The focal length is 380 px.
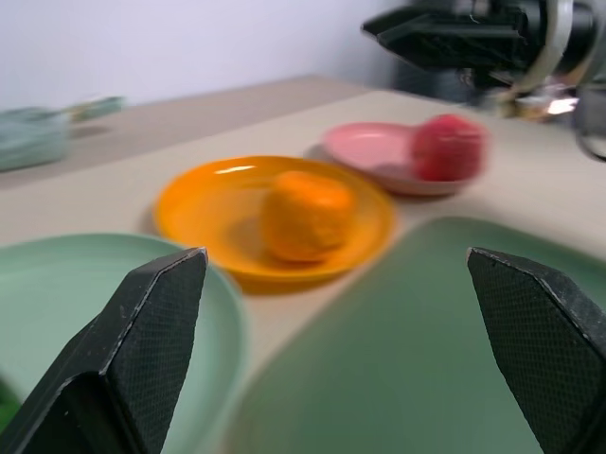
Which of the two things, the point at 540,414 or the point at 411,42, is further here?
the point at 411,42

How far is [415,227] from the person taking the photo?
0.338 m

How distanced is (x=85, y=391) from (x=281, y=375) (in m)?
0.149

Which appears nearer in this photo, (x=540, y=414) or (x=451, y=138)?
(x=540, y=414)

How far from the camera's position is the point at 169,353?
7.4 centimetres

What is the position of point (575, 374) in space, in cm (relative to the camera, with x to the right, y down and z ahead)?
(4.6, 2.5, 6.2)

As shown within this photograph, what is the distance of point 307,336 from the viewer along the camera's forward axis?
0.718ft

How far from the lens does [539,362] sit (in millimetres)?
72

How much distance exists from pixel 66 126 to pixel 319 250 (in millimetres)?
372

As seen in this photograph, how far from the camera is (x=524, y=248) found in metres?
0.320

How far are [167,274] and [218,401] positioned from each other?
0.121 meters

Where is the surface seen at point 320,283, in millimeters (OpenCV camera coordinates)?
(12, 38, 262)

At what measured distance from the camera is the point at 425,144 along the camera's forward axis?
0.386 metres

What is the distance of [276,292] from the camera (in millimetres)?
250

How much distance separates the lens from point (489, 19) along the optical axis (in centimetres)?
23.6

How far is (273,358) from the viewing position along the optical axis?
0.667 ft

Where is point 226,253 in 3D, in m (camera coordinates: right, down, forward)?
(-0.056, 0.019, 0.276)

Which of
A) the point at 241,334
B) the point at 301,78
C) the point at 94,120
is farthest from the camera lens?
the point at 301,78

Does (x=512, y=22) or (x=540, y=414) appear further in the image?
(x=512, y=22)

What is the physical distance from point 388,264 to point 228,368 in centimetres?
14.8

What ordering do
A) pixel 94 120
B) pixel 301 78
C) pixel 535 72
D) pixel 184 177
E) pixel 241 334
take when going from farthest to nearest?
pixel 301 78 → pixel 94 120 → pixel 184 177 → pixel 535 72 → pixel 241 334

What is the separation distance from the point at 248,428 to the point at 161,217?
0.179 meters
